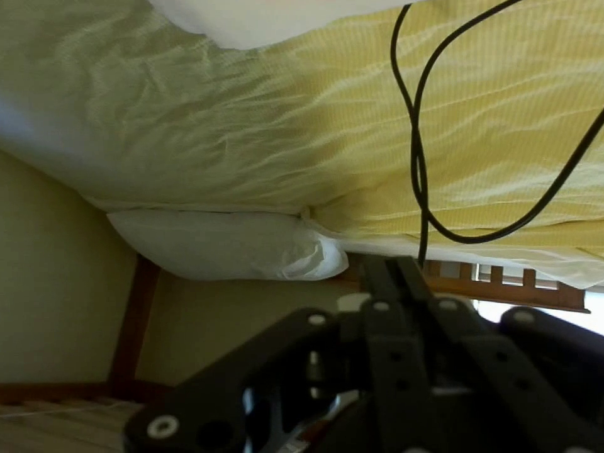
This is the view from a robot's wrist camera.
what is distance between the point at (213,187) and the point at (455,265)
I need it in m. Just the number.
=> 0.771
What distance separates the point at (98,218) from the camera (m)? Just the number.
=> 1.439
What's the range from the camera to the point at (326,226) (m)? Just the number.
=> 1.128
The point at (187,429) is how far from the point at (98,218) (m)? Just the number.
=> 1.486
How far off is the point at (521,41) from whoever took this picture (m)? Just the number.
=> 0.491
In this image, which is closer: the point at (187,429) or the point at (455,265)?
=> point at (187,429)
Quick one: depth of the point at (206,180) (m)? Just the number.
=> 1.089
